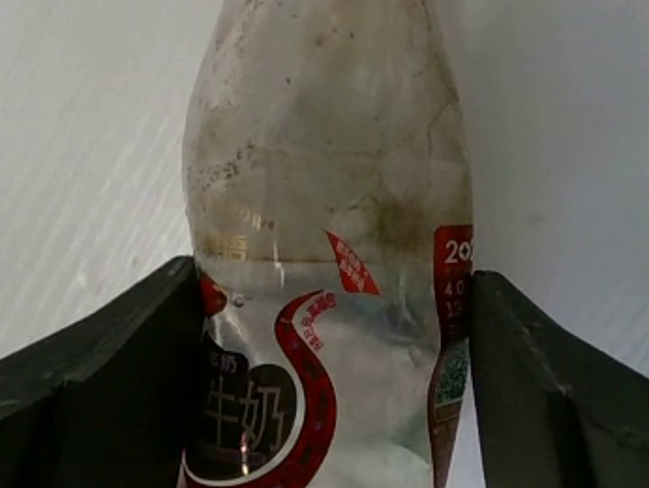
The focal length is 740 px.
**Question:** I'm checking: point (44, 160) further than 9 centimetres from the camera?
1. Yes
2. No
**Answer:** 1

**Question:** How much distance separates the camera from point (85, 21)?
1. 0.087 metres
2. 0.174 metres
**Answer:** 2

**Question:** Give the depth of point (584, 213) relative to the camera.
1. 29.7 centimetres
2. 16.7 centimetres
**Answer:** 2

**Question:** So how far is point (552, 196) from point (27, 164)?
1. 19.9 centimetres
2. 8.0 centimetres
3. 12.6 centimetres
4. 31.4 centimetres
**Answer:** 3

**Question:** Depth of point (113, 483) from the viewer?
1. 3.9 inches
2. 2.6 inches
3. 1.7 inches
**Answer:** 1

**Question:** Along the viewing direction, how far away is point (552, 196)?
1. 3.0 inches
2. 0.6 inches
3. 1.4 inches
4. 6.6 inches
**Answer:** 4

